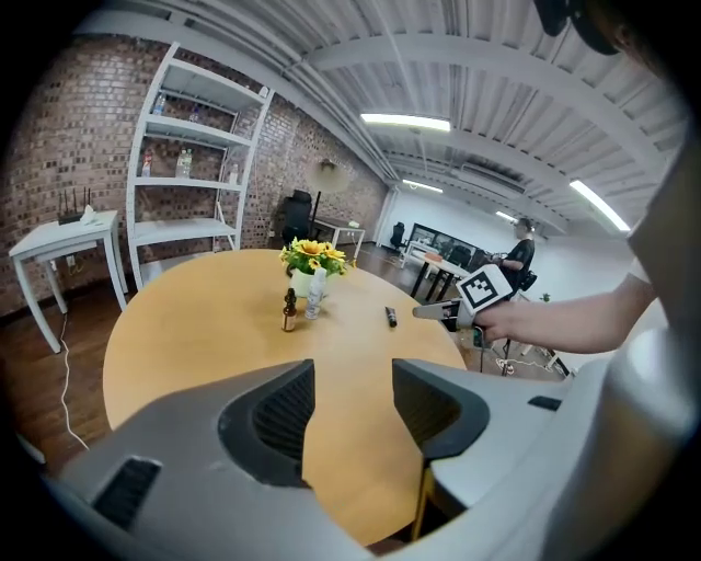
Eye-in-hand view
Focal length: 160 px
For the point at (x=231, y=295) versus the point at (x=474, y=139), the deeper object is the point at (x=474, y=139).
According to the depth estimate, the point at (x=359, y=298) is 0.62 m from the camera.
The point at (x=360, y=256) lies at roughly 4.21 m from the camera.
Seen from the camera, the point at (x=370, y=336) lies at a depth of 0.44 m.
